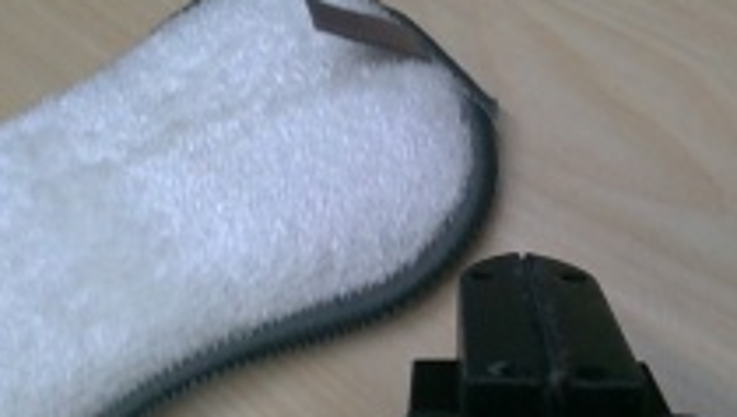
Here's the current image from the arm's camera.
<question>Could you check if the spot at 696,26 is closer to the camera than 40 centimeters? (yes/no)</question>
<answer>Yes.</answer>
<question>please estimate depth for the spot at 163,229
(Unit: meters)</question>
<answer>0.166 meters.</answer>
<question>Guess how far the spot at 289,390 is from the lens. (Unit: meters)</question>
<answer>0.151 meters.</answer>
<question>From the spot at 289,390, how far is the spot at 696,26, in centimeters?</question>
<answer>12.7 centimeters.</answer>
